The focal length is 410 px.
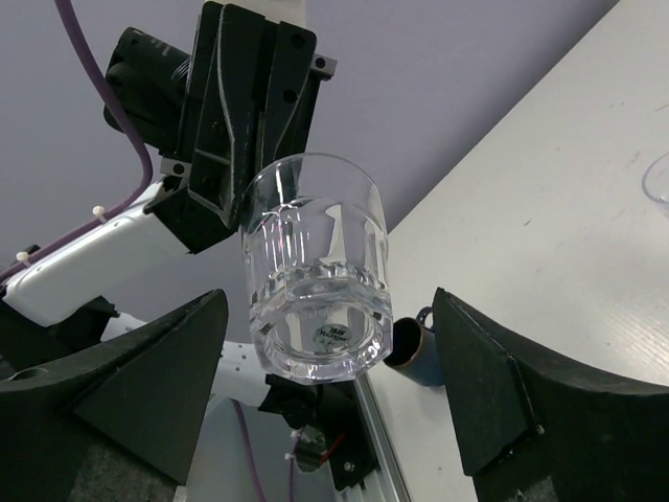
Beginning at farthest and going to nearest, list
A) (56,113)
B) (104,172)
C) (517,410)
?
(104,172)
(56,113)
(517,410)

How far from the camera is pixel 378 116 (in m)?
0.701

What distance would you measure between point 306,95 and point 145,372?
0.198 meters

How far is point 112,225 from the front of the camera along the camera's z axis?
1.151ft

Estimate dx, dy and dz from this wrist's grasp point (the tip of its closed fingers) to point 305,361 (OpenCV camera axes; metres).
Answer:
(-0.007, 0.019, -0.013)

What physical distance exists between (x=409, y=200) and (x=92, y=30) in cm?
56.6

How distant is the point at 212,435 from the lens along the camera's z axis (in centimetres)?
85.5

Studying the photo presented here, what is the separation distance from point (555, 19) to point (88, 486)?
851 mm

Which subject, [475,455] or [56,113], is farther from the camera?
[56,113]

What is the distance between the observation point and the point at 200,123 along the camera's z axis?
217 mm

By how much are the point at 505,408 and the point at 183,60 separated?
291mm

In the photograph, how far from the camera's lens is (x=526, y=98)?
68.6 cm

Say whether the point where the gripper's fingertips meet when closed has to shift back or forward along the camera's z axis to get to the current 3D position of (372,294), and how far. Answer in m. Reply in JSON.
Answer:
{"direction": "back", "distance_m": 0.022}

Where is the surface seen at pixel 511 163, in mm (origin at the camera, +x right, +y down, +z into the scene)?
(259, -131, 628)

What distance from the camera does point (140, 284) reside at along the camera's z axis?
0.753m

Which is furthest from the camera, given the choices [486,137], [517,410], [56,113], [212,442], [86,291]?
[212,442]

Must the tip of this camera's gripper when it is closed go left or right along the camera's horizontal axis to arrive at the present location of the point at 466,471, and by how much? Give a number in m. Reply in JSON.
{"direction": "right", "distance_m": 0.038}

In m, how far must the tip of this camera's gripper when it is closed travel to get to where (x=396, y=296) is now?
0.519

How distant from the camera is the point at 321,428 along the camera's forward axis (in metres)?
0.550

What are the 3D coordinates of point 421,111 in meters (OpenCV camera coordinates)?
(0.137, -0.238, 0.711)

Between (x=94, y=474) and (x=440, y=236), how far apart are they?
24.41 inches

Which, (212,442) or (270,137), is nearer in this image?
(270,137)

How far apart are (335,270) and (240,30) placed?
148mm

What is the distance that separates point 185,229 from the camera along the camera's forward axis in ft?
1.125

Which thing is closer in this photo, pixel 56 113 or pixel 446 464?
pixel 446 464

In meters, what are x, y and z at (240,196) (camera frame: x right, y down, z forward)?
(-0.041, -0.021, 0.165)

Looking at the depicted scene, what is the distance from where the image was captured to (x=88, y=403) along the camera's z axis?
0.234ft
